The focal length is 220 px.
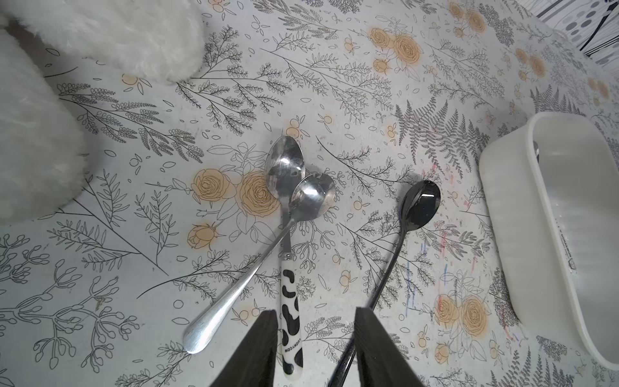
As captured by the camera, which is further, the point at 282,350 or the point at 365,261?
the point at 365,261

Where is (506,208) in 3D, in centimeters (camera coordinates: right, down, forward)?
(22.1, 1.4, 24.9)

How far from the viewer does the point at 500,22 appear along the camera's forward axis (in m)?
0.370

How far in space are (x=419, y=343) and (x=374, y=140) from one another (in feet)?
0.648

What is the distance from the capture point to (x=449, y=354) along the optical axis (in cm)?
22.0

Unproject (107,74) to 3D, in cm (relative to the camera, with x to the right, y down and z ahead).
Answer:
(-16.4, -8.9, 17.3)

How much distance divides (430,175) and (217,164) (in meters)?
0.232

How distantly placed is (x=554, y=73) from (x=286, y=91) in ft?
1.665

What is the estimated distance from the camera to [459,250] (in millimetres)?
250

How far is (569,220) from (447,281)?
228 mm

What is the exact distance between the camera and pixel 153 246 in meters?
0.161

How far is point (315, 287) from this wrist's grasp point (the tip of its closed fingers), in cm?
10.0

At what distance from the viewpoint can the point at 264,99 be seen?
21.1cm

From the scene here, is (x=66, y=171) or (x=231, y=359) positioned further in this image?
(x=66, y=171)

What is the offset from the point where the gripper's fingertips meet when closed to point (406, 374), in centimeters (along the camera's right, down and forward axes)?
(2.6, -0.2, -3.3)

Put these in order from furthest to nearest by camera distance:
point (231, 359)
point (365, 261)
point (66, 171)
1. point (365, 261)
2. point (66, 171)
3. point (231, 359)

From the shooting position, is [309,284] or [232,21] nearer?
[309,284]

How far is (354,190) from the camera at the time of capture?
223mm

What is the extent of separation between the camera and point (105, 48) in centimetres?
14.4

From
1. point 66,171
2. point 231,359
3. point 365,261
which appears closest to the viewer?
point 231,359

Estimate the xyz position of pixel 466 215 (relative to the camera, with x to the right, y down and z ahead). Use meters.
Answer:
(0.186, 0.023, 0.264)

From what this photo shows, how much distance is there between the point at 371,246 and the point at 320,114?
13.6 centimetres

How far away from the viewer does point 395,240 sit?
22.7 centimetres

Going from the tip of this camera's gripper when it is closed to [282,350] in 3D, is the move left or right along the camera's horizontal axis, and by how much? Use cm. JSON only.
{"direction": "left", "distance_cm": 2.4}

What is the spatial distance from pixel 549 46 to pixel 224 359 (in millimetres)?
680

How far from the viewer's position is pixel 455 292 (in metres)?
0.237

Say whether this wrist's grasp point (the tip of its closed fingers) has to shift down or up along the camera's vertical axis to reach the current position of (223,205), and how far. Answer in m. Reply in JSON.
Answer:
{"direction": "up", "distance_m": 0.042}
